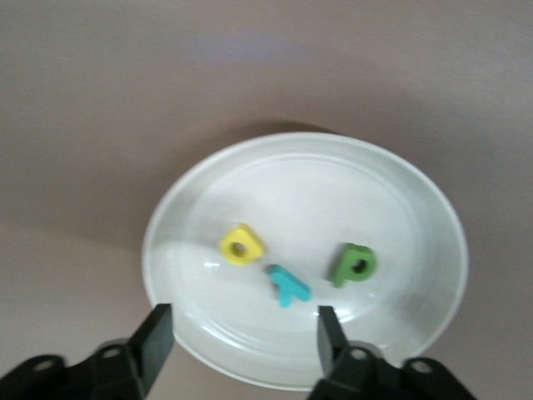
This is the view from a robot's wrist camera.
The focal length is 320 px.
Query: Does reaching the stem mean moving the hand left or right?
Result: right
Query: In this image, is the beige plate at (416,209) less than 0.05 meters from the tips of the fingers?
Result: No.
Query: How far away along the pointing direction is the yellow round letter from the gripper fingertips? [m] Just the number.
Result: 0.056
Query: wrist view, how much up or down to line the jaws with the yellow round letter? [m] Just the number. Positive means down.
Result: -0.023
